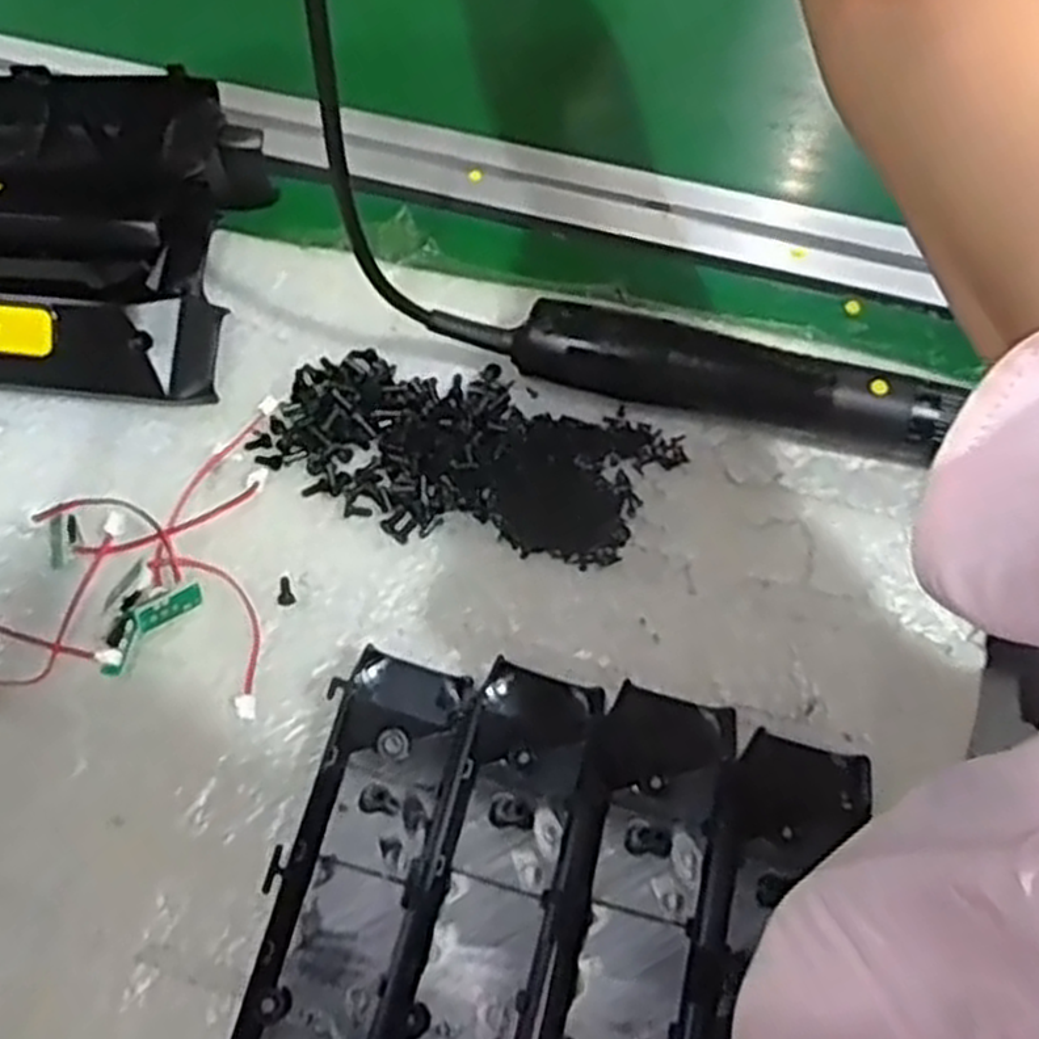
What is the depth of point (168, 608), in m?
0.447
